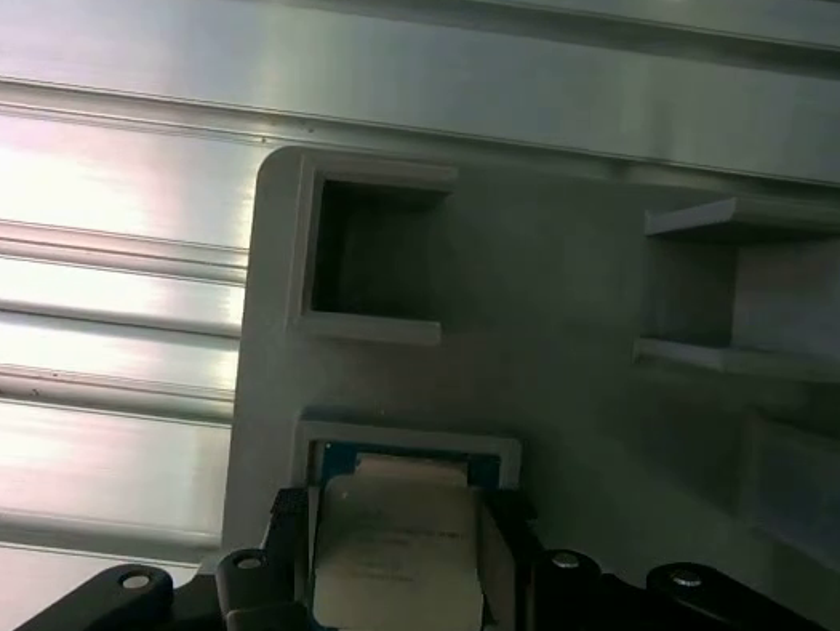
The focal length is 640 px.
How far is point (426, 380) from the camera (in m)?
0.171
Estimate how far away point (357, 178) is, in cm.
14.3
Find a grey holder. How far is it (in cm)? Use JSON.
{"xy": [754, 281], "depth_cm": 16.3}
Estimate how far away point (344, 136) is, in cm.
17.9
